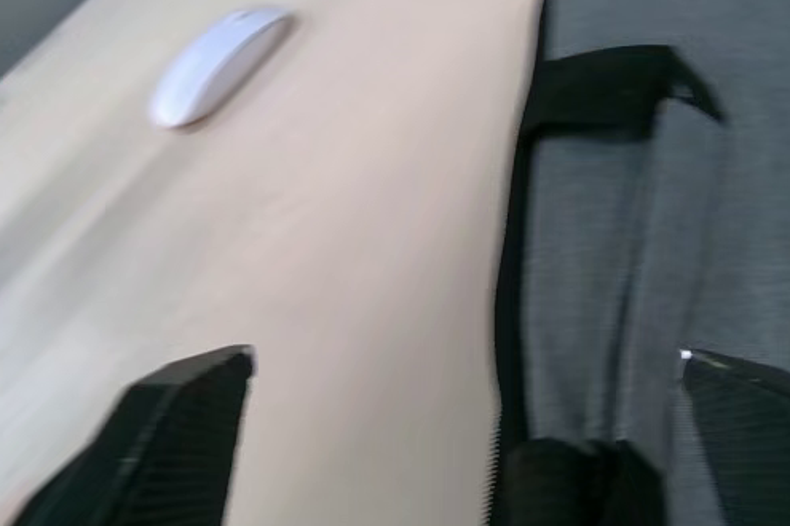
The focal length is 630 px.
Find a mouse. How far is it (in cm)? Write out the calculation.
Pixel: (221, 64)
Endpoints: (155, 125), (274, 6)
Size in the image = √((274 - 155)² + (125 - 6)²) = 168 px
True size ≈ 11.5 cm
Depth = focal length · true size / size in the image = 630 · 11.5 / 168 = 43.1 cm
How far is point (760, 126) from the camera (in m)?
0.177
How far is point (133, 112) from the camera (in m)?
0.433
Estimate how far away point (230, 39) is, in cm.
41.7
